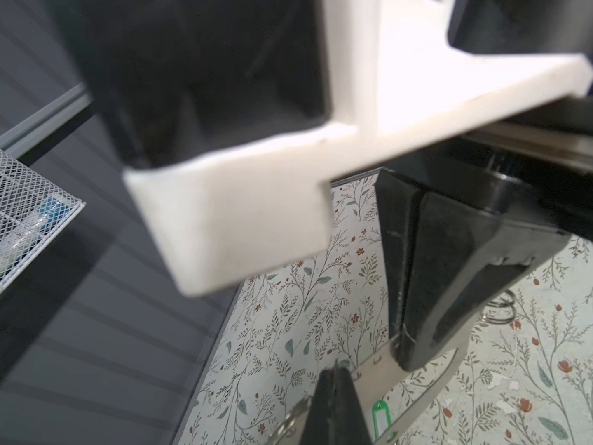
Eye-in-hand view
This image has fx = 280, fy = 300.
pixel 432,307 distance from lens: 89 mm
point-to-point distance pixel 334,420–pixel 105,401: 595 mm
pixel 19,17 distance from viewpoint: 520 mm
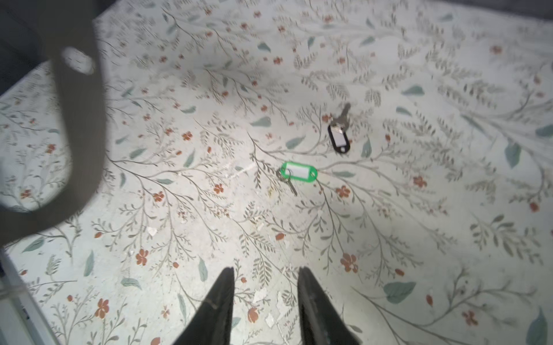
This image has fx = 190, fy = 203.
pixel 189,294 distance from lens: 222 mm
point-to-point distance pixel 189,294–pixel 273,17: 470 mm
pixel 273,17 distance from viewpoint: 397 mm
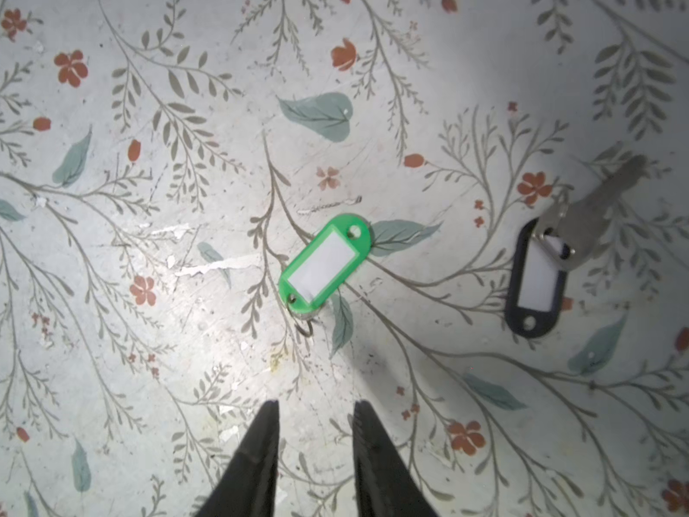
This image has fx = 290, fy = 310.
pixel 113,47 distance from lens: 124 mm
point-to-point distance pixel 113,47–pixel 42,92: 42 mm
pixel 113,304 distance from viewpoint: 133 mm
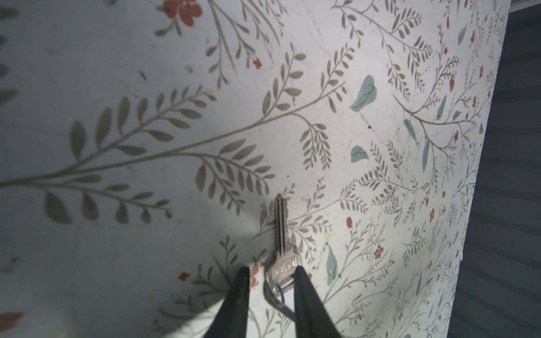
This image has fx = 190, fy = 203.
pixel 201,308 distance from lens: 87 mm
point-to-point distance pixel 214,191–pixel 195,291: 43 mm
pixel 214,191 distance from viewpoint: 83 mm
